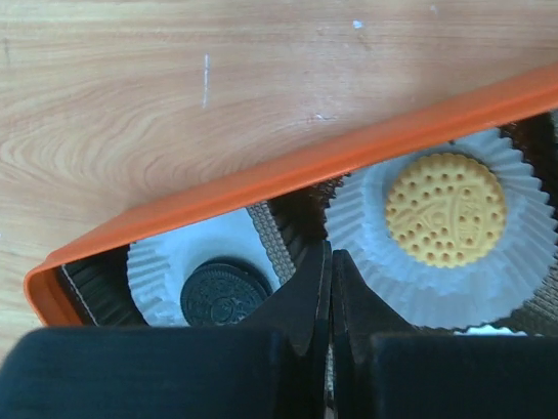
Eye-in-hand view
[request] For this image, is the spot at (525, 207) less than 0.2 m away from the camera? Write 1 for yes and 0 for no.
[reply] 1
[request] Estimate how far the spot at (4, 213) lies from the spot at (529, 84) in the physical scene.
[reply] about 0.272 m
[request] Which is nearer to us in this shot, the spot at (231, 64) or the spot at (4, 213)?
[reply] the spot at (231, 64)
